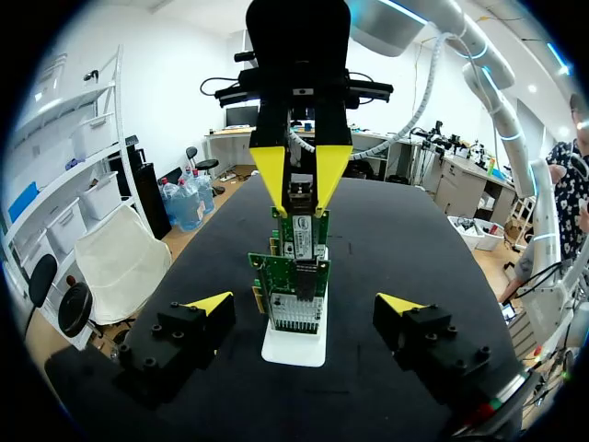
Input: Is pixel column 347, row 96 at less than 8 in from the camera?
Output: yes
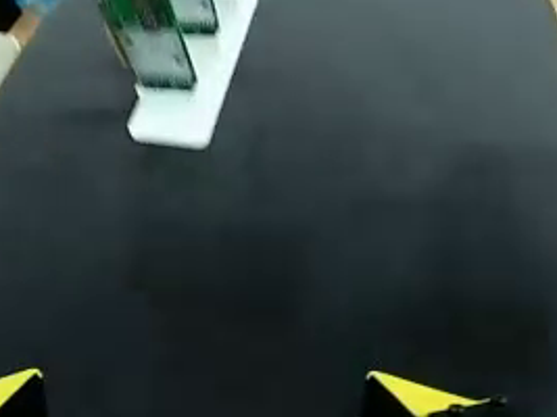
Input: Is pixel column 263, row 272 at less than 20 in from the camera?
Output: yes
